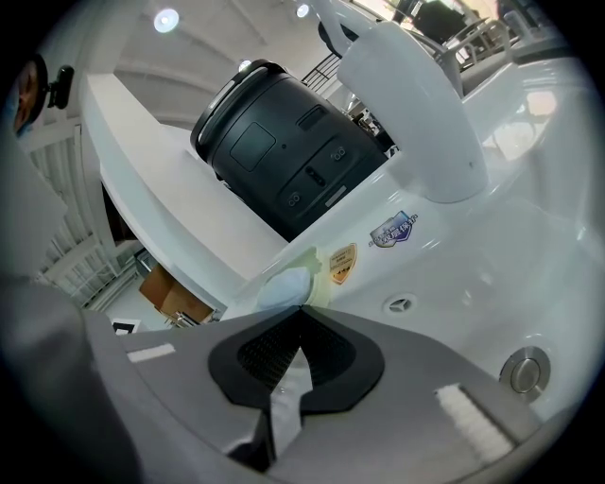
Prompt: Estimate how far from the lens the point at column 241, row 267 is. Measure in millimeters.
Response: The depth is 335 mm.

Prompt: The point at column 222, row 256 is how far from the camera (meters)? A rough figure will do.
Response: Close to 0.31 m.

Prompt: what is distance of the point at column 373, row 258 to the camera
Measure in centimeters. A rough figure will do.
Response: 11 cm from the camera.

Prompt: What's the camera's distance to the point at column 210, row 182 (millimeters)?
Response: Its depth is about 421 mm.

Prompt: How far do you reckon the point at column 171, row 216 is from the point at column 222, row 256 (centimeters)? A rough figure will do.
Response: Just about 16 cm.

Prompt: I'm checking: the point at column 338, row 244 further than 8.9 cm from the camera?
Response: Yes.

